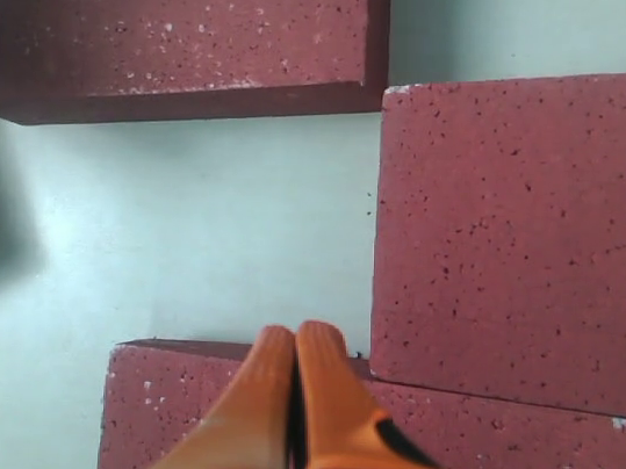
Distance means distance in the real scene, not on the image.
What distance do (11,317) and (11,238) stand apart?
0.162ft

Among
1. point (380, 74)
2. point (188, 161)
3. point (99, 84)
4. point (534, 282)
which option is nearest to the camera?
point (534, 282)

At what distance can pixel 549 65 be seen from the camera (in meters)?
0.26

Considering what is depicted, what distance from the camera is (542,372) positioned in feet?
0.68

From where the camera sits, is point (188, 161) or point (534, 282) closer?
point (534, 282)

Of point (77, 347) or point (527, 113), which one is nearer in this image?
point (527, 113)

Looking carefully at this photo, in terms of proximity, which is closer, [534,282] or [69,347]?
[534,282]

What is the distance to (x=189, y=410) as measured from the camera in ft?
0.83

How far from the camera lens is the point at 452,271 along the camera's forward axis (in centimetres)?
21.9

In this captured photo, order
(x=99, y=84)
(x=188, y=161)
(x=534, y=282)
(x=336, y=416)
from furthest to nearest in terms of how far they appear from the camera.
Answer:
(x=188, y=161) → (x=99, y=84) → (x=534, y=282) → (x=336, y=416)

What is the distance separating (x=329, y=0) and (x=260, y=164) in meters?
0.09

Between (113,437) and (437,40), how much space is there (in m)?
0.24

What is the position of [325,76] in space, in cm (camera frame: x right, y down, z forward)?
(0.6, -7.0, 25.0)

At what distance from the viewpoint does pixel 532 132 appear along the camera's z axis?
0.21 meters

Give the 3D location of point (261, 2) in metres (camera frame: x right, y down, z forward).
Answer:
(-0.024, -0.109, 0.266)

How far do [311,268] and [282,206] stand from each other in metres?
0.04

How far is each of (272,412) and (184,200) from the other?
25.1 centimetres

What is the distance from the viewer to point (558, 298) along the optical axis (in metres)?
0.21

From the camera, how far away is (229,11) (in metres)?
0.27

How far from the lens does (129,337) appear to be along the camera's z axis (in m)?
0.33

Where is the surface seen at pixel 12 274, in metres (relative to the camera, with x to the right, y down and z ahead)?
(-0.188, 0.025, 0.358)

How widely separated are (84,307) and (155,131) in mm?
112

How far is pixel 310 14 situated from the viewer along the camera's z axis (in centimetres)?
25.6
